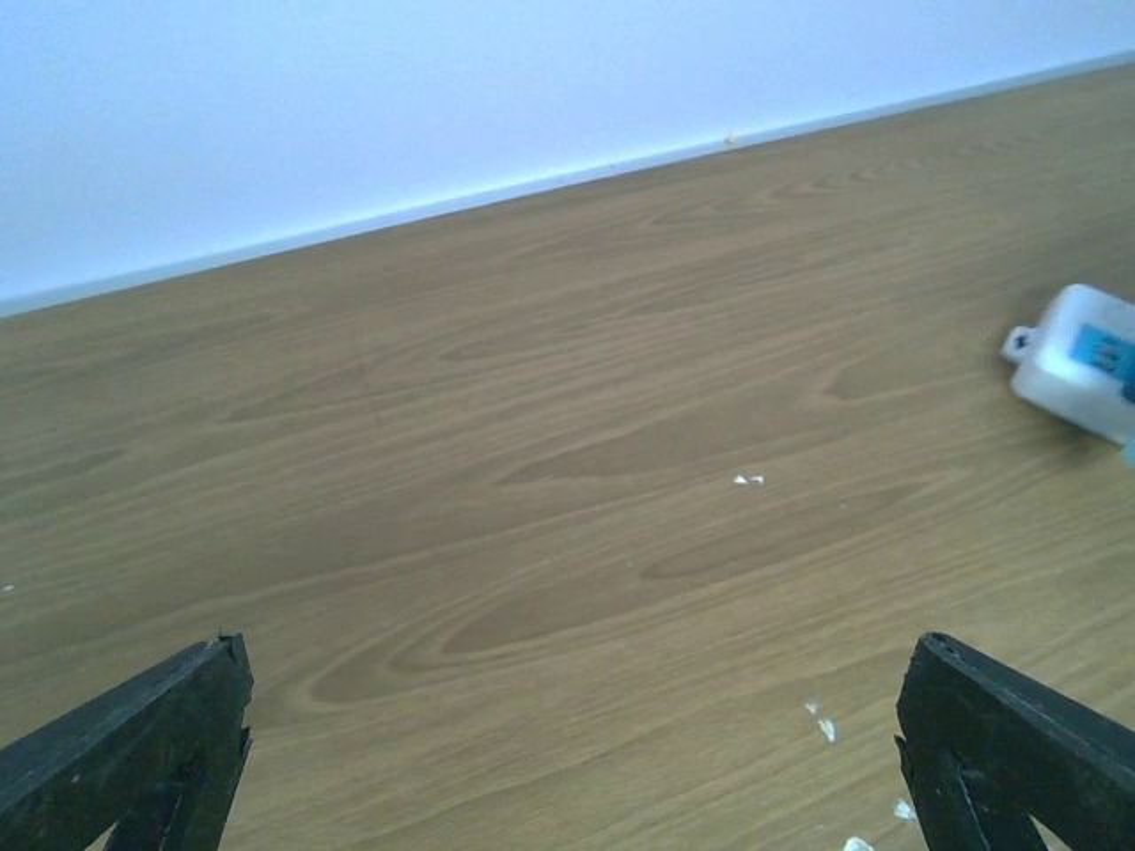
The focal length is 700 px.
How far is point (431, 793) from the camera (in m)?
0.278
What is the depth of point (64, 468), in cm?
36.1
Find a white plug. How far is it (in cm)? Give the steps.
Pixel: (1073, 362)
Endpoints: (1059, 416), (1123, 301)
Size in pixels = √((1123 - 1059)² + (416 - 301)²) = 132 px
Real size ≈ 7.5 cm
Distance = focal length × real size / size in pixels = 700 × 7.5 / 132 = 39.8 cm
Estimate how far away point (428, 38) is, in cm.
40.0
